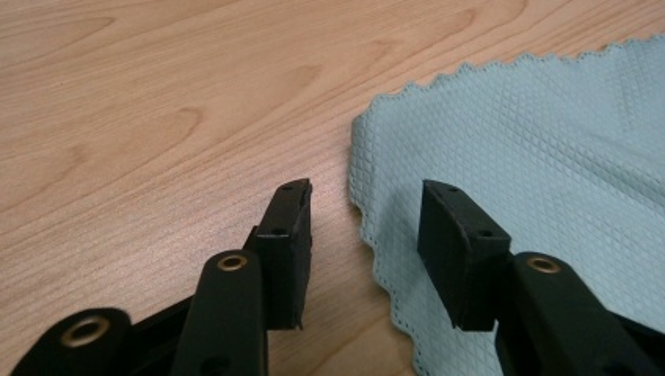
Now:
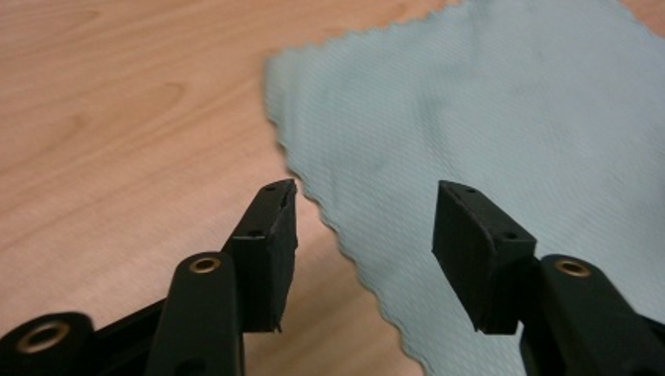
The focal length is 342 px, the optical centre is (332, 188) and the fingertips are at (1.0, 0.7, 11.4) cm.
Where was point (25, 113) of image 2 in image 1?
[20, 143]
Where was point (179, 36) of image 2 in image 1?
[202, 49]
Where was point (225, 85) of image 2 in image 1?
[251, 112]
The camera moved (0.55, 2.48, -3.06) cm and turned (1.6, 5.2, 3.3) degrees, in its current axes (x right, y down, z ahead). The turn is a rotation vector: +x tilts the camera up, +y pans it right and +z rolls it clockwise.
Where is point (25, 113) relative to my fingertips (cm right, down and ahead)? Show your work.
In image 1: (20, 143)
Lens distortion: small
Without the rotation = (20, 143) rotated by (-1.6, -5.2, -3.3) degrees = (-43, 169)
Parallax in x = -43 - 25 = -68 px
Pixels from centre = -43 - 332 = -375 px
Depth = (focal length * move right - pixels from centre * move ahead) / parallax = (342 * 0.55 - (-375) * (-3.06)) / (-68) = (188.1 - 1147.5) / (-68) = -959.4 / (-68) = 14.1 cm
Right of the camera = (x - centre x) * depth / focal length = (25 - 332) * 14.1 / 342 = -12.7 cm
Down from the camera = (y - centre y) * depth / focal length = (113 - 188) * 14.1 / 342 = -3.1 cm
From the fingertips = (right, down, depth) - fingertips = (-12.7, -3.1, 14.1) - (1.0, 0.7, 11.4) = (-13.7, -3.8, 2.7) cm
Would closing now pinch that exact spot? no
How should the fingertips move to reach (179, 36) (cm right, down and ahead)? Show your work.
In image 1: (202, 49)
Lens distortion: small
Without the rotation = (202, 49) rotated by (-1.6, -5.2, -3.3) degrees = (159, 63)
Parallax in y = 63 - 36 = 27 px
Pixels from centre = 63 - 188 = -125 px
Depth = (focal length * move down - pixels from centre * move ahead) / parallax = (342 * 2.48 - (-125) * (-3.06)) / 27 = (848.16 - 382.5) / 27 = 465.66 / 27 = 17.2 cm
Right of the camera = (x - centre x) * depth / focal length = (179 - 332) * 17.2 / 342 = -7.7 cm
Down from the camera = (y - centre y) * depth / focal length = (36 - 188) * 17.2 / 342 = -7.6 cm
From the fingertips = (right, down, depth) - fingertips = (-7.7, -7.6, 17.2) - (1.0, 0.7, 11.4) = (-8.7, -8.3, 5.8) cm
Would closing now pinch that exact spot? no
